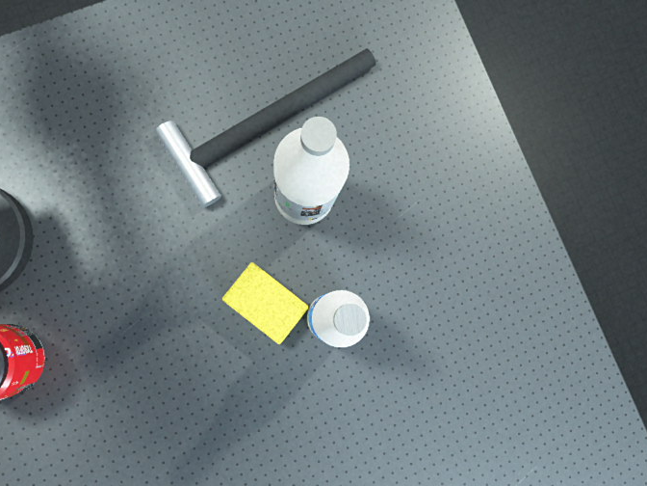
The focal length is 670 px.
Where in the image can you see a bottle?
[339, 318]

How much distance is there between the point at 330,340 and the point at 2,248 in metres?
0.40

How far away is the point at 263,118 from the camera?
846mm

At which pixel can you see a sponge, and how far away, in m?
(265, 303), 0.810 m

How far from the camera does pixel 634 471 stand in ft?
2.82

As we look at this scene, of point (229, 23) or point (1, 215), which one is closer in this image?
point (1, 215)

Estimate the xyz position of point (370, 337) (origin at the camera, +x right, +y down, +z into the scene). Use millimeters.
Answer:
(59, 119, 853)

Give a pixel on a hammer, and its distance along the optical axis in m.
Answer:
(251,126), 0.844 m

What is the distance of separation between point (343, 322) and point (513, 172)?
15.49 inches

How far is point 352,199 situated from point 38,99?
0.41 m

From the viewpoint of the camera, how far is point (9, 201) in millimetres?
807

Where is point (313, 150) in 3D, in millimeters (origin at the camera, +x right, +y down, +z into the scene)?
(-8, -77, 567)

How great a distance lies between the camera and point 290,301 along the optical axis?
812 mm

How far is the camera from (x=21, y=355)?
2.455 ft

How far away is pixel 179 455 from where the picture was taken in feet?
2.70

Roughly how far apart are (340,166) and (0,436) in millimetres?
518

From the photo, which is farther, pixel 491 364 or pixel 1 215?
pixel 491 364

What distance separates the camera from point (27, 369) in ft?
2.51

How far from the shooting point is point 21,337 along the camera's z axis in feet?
2.54
